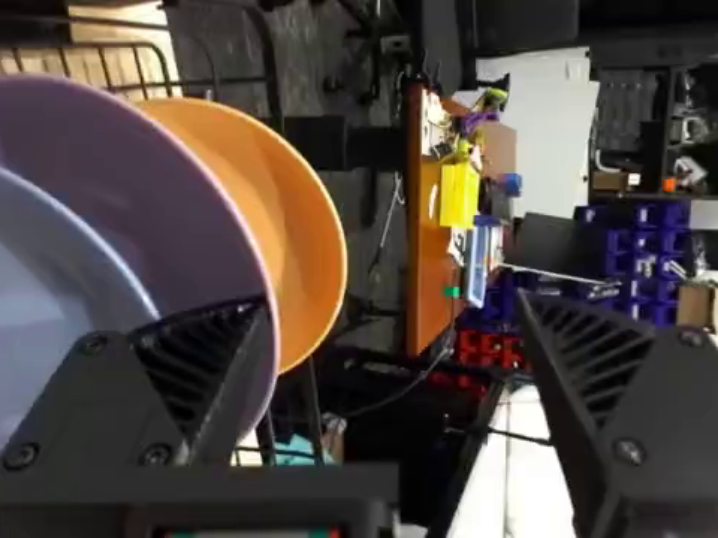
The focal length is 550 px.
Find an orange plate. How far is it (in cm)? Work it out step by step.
Position in the image: (268, 178)
Opposite edges: (207, 101), (329, 330)
Apparent size = √((329 - 207)² + (330 - 101)²) = 259 px
Actual size ≈ 14.3 cm
Depth = focal length × actual size / apparent size = 550 × 14.3 / 259 = 30.4 cm
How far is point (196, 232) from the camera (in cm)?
18.0
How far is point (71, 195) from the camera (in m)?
0.188
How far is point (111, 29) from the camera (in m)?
0.352
